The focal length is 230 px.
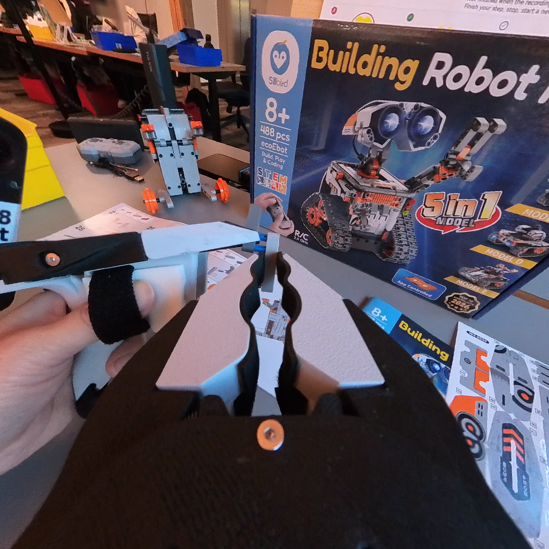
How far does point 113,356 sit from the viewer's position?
0.140 metres

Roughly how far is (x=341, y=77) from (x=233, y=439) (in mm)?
266

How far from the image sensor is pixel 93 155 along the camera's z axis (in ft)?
1.471

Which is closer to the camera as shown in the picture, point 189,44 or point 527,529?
point 527,529

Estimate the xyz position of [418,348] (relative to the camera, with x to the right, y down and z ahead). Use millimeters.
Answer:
(146, 75, 233)

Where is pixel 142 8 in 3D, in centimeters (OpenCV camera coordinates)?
(-258.1, -519.8, 450.4)

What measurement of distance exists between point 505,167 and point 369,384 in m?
0.221

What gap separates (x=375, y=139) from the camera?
0.213 m

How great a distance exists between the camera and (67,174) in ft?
1.401

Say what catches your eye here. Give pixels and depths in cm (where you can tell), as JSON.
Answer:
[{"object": "grey-and-orange partly built brick model", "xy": [175, 160], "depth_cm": 36.4}, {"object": "blue booklet", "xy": [415, 344], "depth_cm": 23.6}, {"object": "white sticker sheet", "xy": [505, 415], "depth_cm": 19.7}, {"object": "flat grey plastic beam", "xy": [270, 262]}]

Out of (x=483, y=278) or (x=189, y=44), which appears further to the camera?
(x=189, y=44)

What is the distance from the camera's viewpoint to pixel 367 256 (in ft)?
0.952

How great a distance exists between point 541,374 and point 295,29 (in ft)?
1.303

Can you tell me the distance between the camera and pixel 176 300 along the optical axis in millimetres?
131

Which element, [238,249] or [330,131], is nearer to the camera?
[330,131]

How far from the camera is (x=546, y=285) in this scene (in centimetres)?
32.2

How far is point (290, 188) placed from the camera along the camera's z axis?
29.4cm

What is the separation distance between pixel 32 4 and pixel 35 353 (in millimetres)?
4854
